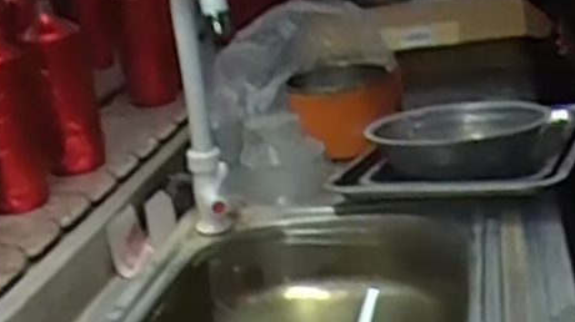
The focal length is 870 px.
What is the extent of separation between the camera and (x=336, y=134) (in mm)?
1108

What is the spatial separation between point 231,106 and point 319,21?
0.189 m

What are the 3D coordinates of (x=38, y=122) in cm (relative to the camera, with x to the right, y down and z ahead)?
(-30.3, -4.6, 107.1)

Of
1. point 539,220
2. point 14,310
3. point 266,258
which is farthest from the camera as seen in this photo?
point 266,258

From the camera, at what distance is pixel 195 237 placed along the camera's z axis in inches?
36.64

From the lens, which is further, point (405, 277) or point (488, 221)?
point (405, 277)

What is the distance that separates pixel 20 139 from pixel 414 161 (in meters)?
0.466

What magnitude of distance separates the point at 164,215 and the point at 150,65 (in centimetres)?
43.3

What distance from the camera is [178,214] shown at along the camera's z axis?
0.979 metres

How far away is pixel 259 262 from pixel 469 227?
26.9cm

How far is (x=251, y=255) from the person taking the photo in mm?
1020

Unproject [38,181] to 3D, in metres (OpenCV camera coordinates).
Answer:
(-0.296, 0.025, 1.043)

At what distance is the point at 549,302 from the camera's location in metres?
0.680

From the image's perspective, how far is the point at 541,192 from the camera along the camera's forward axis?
845 mm

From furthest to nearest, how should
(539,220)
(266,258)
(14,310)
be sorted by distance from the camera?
(266,258) → (539,220) → (14,310)

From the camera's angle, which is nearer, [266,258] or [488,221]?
[488,221]

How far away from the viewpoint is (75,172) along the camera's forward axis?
111.3 cm

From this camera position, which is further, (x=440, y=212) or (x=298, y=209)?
(x=298, y=209)

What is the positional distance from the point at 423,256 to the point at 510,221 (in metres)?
0.118

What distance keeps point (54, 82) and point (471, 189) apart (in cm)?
52.7

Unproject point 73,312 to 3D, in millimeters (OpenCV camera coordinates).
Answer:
(-209, 148, 846)

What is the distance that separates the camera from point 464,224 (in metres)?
0.875

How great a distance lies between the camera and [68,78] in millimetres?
1073
